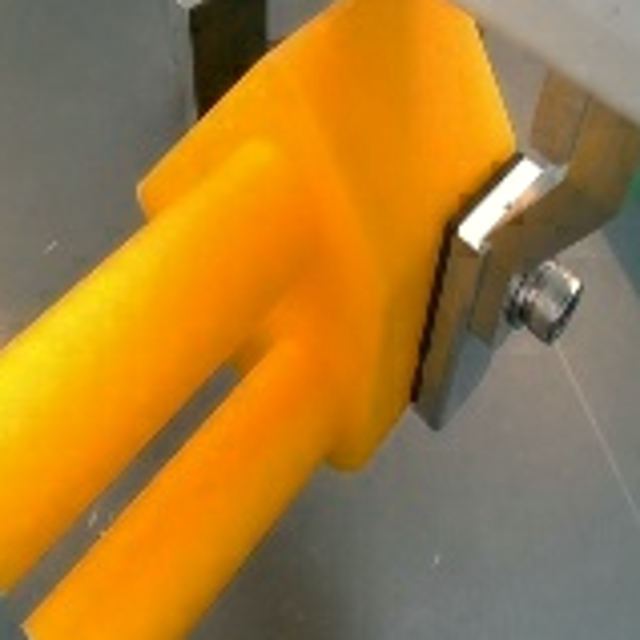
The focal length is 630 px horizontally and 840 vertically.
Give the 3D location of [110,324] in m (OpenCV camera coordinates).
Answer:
(-0.031, 0.000, 0.092)

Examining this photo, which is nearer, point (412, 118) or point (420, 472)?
point (412, 118)

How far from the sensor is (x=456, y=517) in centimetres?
23.1

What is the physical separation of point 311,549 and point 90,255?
0.488 feet

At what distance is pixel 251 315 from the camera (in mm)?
107

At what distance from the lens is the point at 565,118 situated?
0.346ft

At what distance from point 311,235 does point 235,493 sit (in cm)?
3.7

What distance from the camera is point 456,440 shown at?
24.7 cm

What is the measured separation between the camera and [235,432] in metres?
0.115

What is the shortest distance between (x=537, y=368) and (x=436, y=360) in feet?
0.495

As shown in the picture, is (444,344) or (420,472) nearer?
(444,344)

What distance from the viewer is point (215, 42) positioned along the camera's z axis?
0.155m

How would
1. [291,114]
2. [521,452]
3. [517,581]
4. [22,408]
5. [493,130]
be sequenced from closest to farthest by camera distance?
[22,408], [291,114], [493,130], [517,581], [521,452]

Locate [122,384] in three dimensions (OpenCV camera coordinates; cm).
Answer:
(-2.9, 0.7, 9.1)

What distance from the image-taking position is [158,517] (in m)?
0.105

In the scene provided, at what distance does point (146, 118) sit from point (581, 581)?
0.863 ft

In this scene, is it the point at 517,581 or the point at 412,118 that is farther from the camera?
the point at 517,581

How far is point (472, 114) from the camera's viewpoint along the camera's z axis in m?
0.125

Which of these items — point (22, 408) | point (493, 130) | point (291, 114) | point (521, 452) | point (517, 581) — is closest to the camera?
point (22, 408)

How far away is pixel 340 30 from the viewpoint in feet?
0.359

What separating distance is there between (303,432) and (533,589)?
0.136 metres

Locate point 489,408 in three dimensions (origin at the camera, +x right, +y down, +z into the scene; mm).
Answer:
(67, 27, 254)

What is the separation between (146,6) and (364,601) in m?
0.301
